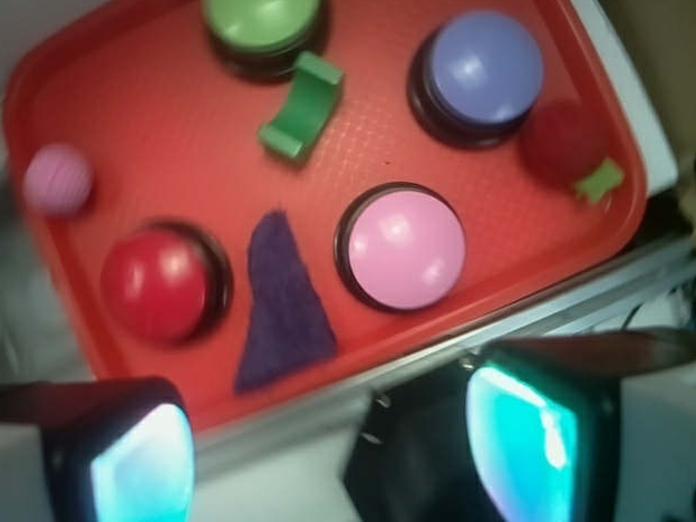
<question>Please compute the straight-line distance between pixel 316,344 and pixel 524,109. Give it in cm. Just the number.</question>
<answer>19.7</answer>
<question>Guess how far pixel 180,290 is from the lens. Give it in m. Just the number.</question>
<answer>0.217</answer>
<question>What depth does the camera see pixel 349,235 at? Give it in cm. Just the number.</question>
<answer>22.6</answer>
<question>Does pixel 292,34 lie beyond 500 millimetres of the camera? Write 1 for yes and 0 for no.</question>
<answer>0</answer>
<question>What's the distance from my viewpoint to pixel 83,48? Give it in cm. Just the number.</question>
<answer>24.5</answer>
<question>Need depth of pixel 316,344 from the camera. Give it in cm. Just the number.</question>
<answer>24.4</answer>
